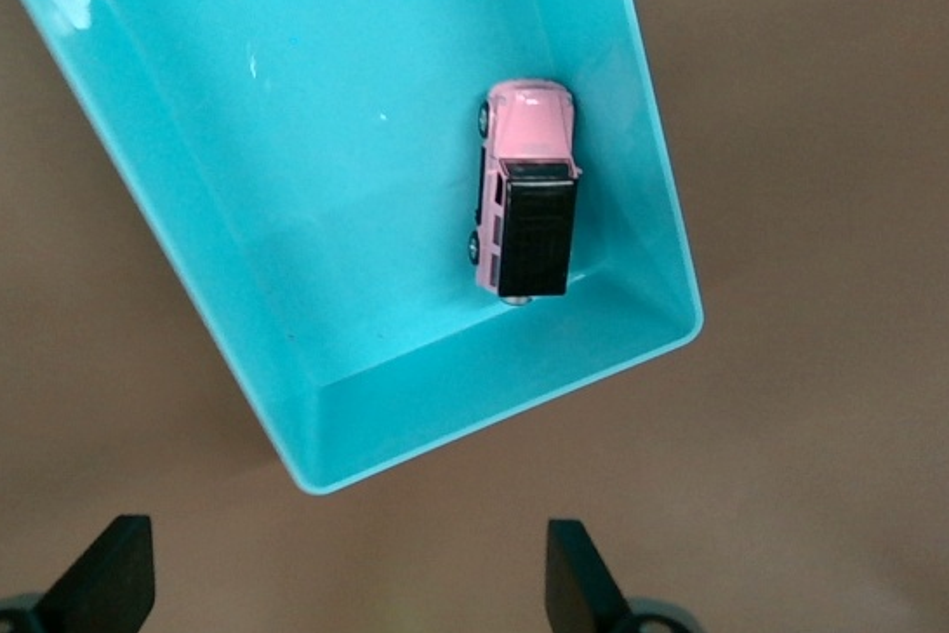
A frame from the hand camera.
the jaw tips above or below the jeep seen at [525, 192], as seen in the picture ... Below.
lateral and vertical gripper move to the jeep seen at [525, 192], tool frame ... Right: 3.3 in, up: 3.5 in.
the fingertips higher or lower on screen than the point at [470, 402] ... Lower.
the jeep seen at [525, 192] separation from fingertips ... 10.0 in.
